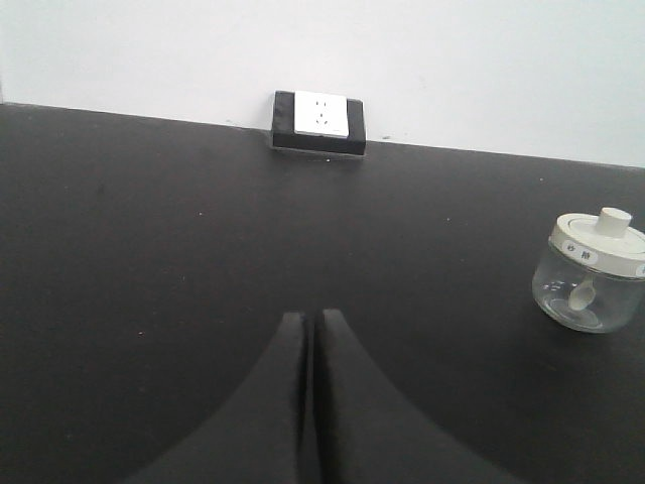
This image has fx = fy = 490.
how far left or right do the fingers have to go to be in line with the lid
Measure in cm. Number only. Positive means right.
23.5
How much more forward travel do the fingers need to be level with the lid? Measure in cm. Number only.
26.1
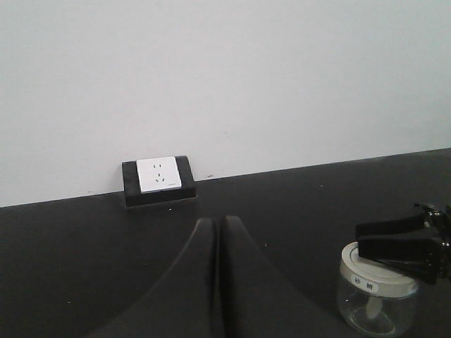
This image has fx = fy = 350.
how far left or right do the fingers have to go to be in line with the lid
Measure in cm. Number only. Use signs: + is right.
16.4
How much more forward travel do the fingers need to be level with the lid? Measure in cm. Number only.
18.4
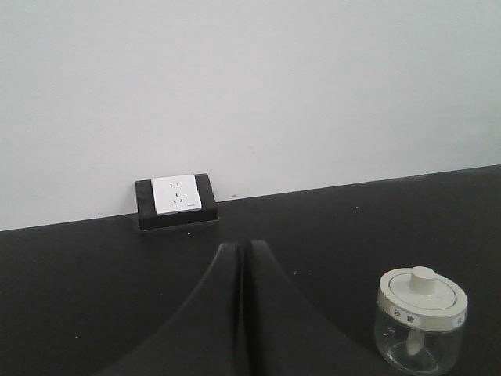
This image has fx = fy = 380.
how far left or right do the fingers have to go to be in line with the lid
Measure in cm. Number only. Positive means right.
17.4
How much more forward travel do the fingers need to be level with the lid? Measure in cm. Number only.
20.0
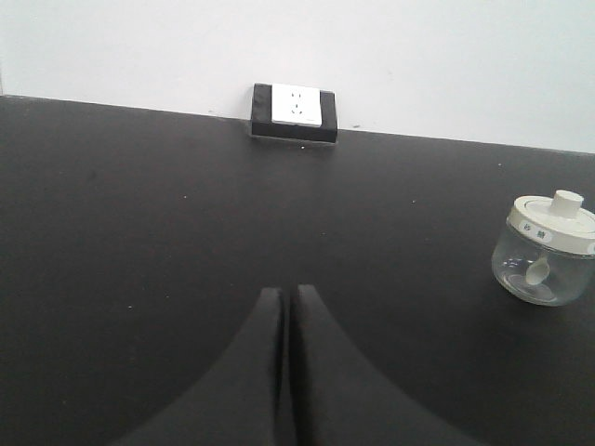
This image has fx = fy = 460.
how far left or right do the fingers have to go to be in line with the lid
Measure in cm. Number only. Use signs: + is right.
23.4
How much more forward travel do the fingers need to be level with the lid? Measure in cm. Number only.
26.0
